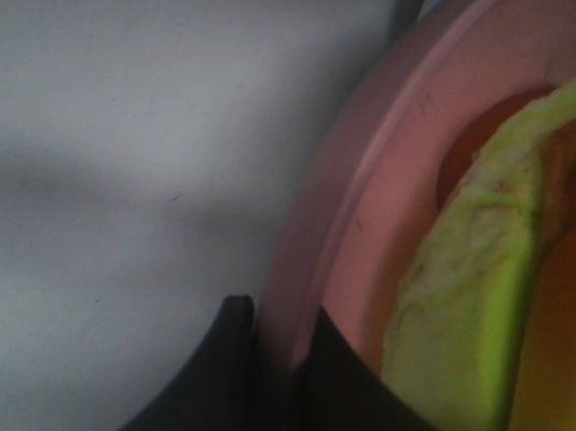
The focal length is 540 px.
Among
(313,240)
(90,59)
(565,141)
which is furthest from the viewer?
(90,59)

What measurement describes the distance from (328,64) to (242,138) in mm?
41

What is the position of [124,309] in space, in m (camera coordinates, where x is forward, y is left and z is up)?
(0.182, 0.055, -0.032)

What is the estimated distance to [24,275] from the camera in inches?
6.40

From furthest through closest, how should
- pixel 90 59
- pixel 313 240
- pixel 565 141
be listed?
pixel 90 59
pixel 565 141
pixel 313 240

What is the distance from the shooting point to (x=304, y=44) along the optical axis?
18.4cm

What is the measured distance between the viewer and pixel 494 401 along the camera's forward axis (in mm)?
127

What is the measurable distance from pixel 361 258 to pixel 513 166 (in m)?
0.041

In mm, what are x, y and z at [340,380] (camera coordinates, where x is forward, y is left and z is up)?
(84, -8, -25)

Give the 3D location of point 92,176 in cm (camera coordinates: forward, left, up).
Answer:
(16.4, 6.0, 1.2)

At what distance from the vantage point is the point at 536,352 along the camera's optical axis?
0.123 meters

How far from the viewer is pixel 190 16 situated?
6.46 inches

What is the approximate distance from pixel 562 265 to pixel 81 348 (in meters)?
0.144

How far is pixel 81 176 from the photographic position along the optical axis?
16.2cm

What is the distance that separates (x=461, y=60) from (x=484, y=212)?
36mm

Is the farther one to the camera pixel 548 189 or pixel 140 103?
pixel 140 103

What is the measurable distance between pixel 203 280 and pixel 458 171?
10.1 centimetres

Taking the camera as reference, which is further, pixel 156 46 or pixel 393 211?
pixel 156 46

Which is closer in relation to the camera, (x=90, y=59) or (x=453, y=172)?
(x=453, y=172)

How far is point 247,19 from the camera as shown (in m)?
0.173

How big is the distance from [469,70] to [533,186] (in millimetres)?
31

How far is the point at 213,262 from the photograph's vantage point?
19.3cm

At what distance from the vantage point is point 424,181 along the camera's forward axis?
0.134m
